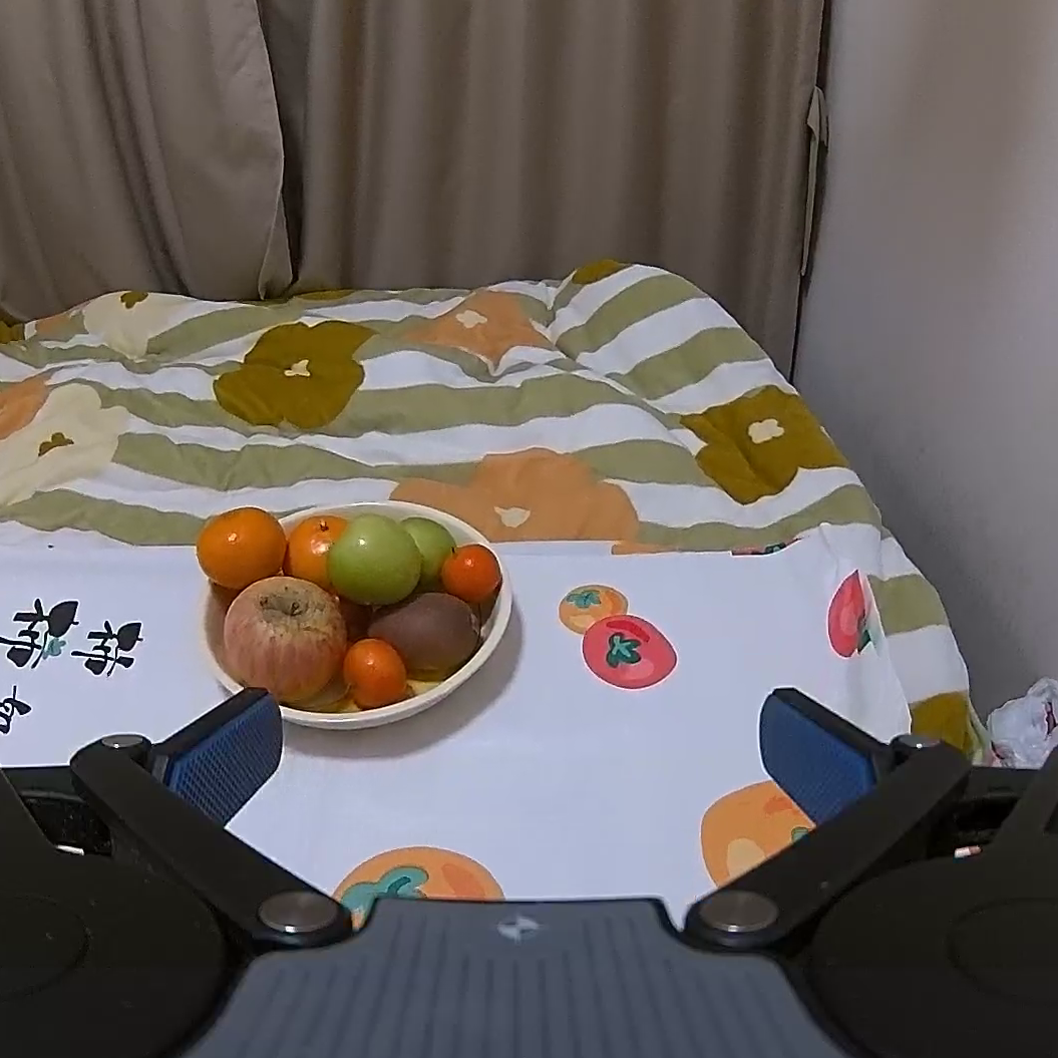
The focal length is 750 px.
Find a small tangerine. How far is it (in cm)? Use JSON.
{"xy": [374, 671], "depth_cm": 40.5}
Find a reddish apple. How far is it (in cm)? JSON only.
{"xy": [284, 642], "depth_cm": 38.6}
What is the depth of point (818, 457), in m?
0.892
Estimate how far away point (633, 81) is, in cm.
122.9
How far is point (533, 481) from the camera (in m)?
0.907
